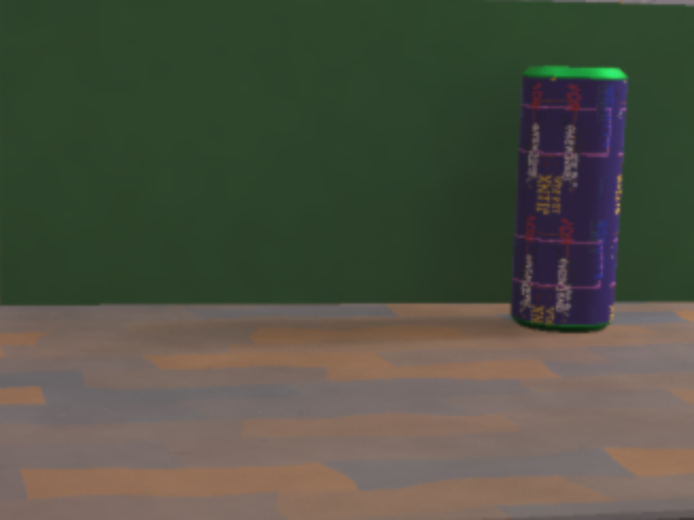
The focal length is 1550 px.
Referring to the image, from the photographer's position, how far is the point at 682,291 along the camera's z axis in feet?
2.994

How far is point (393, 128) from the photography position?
86.1 cm

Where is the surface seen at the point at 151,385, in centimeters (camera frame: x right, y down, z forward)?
(-8.2, 5.2, 64.6)

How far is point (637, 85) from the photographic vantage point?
889 millimetres

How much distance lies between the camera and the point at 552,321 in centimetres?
79.7

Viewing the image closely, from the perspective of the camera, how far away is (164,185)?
0.837m

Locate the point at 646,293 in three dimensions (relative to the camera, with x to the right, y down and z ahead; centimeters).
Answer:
(17.3, 2.0, 90.8)

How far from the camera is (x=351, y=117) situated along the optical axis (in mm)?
855

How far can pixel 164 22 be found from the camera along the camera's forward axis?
82.5cm

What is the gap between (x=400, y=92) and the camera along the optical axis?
85.9cm

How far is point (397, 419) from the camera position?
60.1cm

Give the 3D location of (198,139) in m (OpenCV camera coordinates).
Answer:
(-0.080, -0.065, 0.838)
